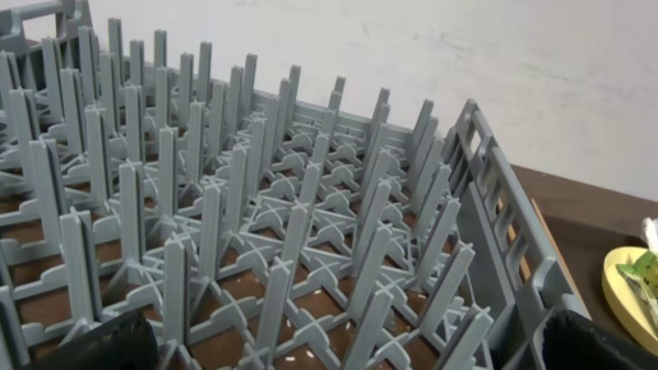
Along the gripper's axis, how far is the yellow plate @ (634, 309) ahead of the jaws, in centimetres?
Around 22 centimeters to go.
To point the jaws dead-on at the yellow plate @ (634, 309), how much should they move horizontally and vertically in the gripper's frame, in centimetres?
It's 26 centimeters to the right and 19 centimeters down.
